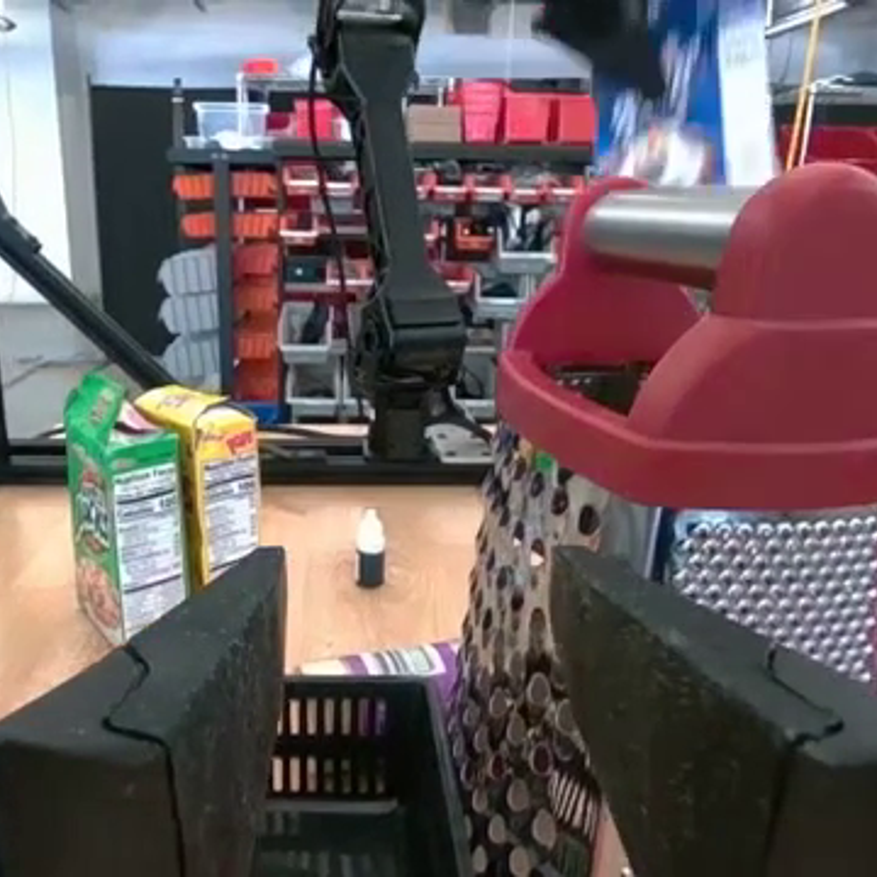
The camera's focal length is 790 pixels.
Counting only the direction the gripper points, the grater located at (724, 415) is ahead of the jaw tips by 6 centimeters.
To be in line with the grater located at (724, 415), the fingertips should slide 7 centimeters right.
